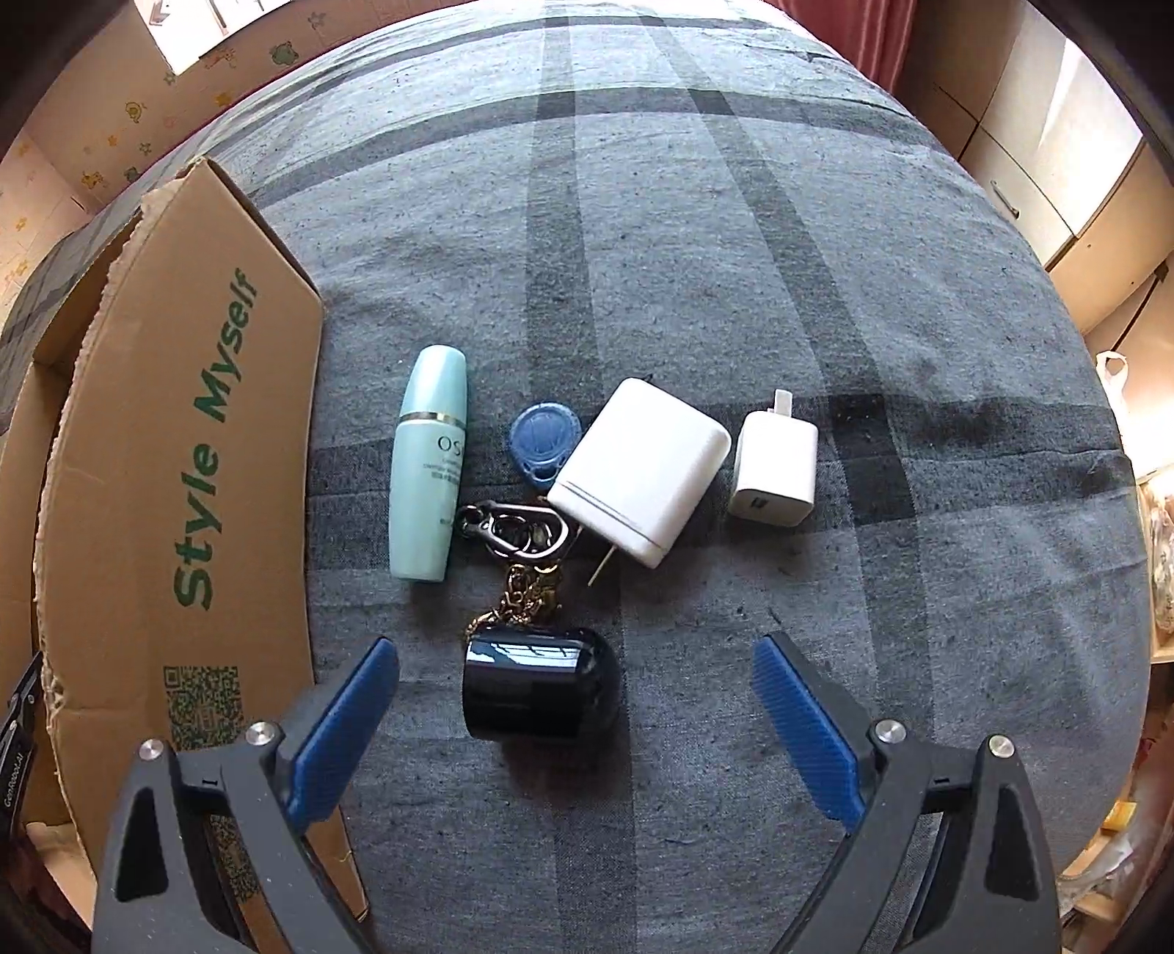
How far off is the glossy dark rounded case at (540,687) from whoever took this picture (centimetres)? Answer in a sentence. The distance between the lens and the glossy dark rounded case at (540,687) is 11.2 centimetres.
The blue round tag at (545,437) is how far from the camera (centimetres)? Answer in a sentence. The range from the camera to the blue round tag at (545,437) is 15.7 centimetres.
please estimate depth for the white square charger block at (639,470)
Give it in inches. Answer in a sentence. The white square charger block at (639,470) appears at a camera distance of 5.3 inches.
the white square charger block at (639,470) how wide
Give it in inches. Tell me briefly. The white square charger block at (639,470) measures 1.6 inches across.
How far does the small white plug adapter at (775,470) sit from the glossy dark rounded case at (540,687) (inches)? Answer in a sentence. The Euclidean distance from the glossy dark rounded case at (540,687) to the small white plug adapter at (775,470) measures 3.7 inches.
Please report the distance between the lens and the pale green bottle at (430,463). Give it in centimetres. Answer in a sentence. In camera coordinates, the pale green bottle at (430,463) has a depth of 14.5 centimetres.
